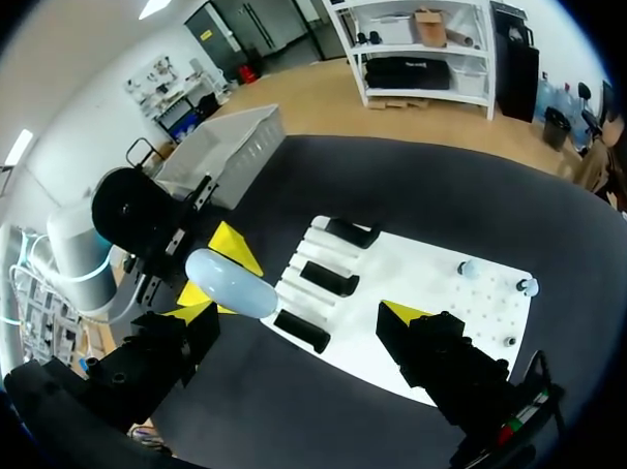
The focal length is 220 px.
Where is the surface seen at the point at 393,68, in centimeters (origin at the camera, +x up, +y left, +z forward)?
(136.7, -68.1, 134.0)

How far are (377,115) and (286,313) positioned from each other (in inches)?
73.65

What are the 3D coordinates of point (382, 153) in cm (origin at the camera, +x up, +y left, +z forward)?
(13.0, -11.2, 32.4)

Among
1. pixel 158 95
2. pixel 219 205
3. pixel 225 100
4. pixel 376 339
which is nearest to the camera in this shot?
pixel 376 339

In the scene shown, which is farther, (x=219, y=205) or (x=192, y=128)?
(x=192, y=128)

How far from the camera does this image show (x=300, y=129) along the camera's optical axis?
1.891 meters

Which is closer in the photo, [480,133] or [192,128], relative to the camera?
[480,133]

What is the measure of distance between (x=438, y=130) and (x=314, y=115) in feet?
3.957

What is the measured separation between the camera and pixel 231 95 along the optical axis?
3.697 m

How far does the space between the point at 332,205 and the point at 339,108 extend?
1.944 m

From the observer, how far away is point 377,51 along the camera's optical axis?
3.826 feet

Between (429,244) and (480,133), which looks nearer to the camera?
(429,244)

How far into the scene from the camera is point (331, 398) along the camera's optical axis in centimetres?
18.1

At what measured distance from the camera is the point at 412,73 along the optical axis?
50.90 inches

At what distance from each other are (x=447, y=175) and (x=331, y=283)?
221 millimetres

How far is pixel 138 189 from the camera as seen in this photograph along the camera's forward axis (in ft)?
0.454

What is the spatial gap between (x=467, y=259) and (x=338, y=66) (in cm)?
344.5

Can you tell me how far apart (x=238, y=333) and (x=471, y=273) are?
0.289 meters

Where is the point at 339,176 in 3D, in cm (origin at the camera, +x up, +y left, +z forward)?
(9.1, -4.1, 33.1)

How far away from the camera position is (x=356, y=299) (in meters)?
0.224

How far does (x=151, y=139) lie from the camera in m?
2.937

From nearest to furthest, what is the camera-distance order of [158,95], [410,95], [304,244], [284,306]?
1. [284,306]
2. [304,244]
3. [410,95]
4. [158,95]

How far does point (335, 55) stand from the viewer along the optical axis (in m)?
2.696
